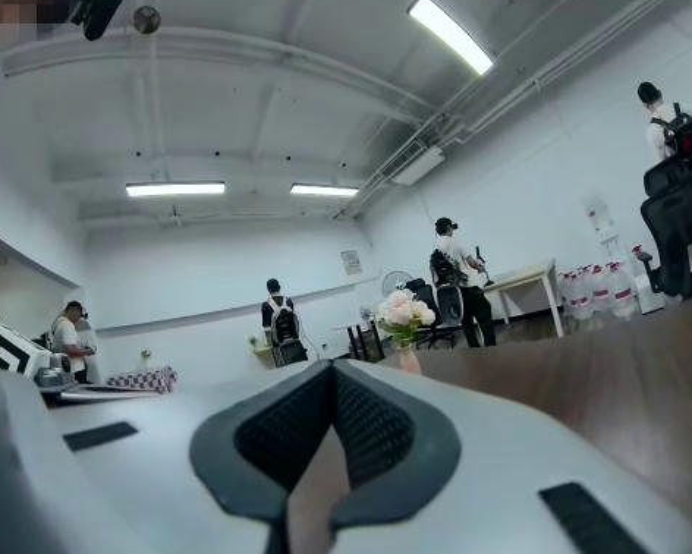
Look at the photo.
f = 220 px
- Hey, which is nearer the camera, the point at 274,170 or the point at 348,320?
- The point at 274,170
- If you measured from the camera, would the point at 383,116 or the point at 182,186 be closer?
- The point at 182,186
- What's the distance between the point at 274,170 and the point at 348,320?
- Roughly 3.02 metres
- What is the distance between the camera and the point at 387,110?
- Roughly 2.39 metres
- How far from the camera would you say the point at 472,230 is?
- Roughly 3.10 metres
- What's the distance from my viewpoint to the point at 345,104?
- Roughly 2.30 metres
